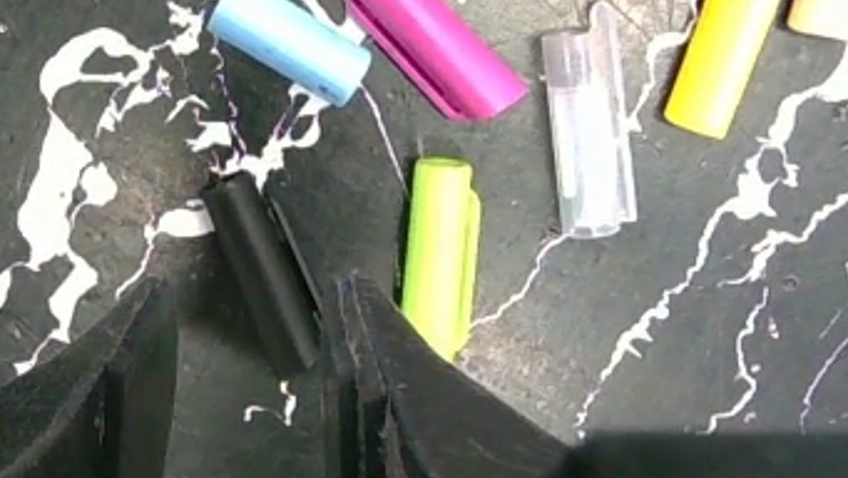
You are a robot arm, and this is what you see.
Query: Is the blue cap at (x=257, y=21)'s center x pixel coordinate less than the pink clip's?
Result: yes
Query: Project the centers of the pink clip and the blue cap at (x=257, y=21) onto the image's horizontal axis. Which end of the resulting interval, right or left, comes from the blue cap at (x=257, y=21)?
Result: left
